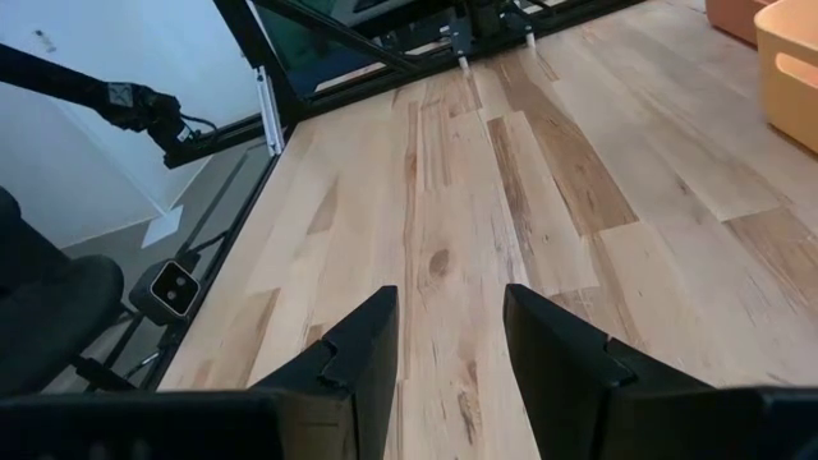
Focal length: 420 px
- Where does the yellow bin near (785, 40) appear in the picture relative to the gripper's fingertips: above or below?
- In the picture, the yellow bin near (785, 40) is above the gripper's fingertips.
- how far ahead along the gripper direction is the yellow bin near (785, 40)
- Around 20 cm forward.
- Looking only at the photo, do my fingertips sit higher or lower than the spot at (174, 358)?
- In the photo, the fingertips appear higher than the spot at (174, 358).
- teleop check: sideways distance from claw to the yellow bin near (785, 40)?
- From here, 23 cm to the right.
